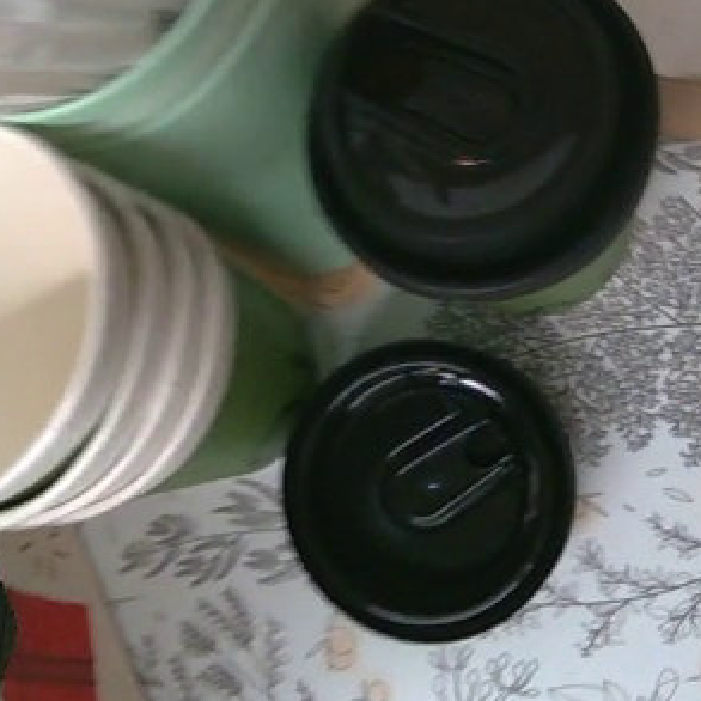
In reality, the black lid at (429, 477) is 0.09 m wide.
Judging by eye, the black lid at (429, 477) is 0.30 m from the camera.
